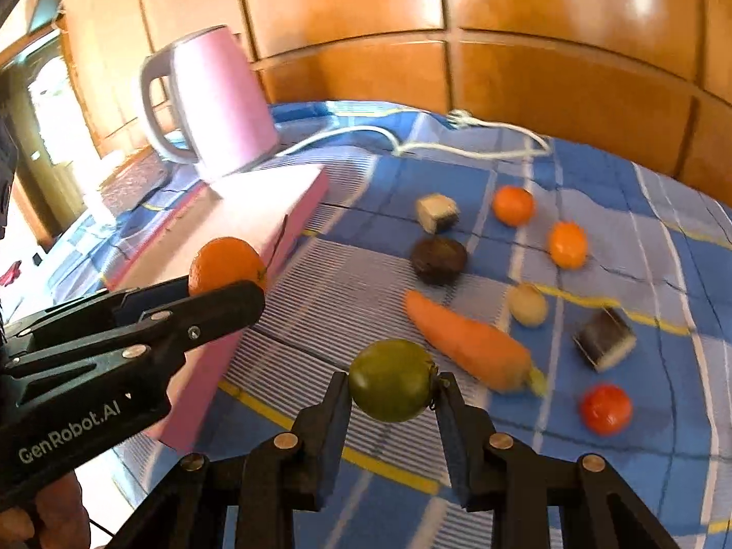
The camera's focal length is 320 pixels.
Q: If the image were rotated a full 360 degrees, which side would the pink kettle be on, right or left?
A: left
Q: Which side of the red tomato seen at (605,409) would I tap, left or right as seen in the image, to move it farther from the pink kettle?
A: left
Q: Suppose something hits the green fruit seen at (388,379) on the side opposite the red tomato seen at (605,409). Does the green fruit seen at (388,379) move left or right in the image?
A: right
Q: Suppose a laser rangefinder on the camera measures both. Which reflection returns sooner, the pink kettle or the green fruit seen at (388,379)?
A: the green fruit
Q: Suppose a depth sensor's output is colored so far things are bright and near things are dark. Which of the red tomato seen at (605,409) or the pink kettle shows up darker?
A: the red tomato
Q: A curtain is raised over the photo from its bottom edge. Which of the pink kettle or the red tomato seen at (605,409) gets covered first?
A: the red tomato
